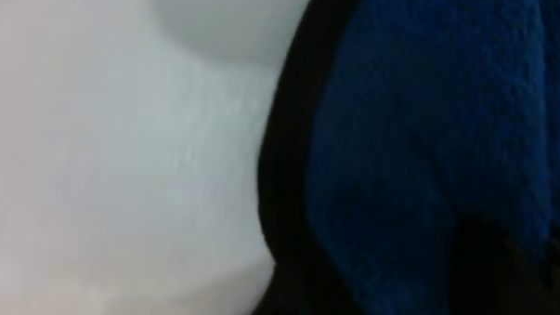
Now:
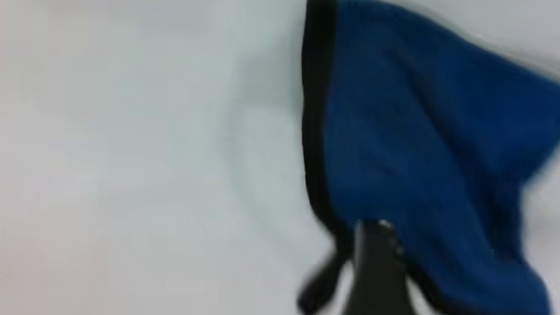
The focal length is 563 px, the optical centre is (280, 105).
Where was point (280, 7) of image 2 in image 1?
out of view
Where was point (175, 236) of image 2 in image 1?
out of view
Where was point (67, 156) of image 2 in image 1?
out of view
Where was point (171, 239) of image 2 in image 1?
out of view
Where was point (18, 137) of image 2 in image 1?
out of view
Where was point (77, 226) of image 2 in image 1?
out of view
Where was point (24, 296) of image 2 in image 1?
out of view
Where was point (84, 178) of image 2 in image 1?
out of view
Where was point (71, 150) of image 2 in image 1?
out of view
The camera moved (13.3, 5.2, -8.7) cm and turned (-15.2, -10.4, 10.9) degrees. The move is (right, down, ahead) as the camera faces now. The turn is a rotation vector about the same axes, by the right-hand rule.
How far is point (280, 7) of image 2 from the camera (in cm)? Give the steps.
Same point in image 1: out of view, so can't triangulate
Estimated depth: about 20.6 cm
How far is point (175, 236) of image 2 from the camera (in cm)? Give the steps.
Same point in image 1: out of view, so can't triangulate
Estimated depth: about 25.3 cm
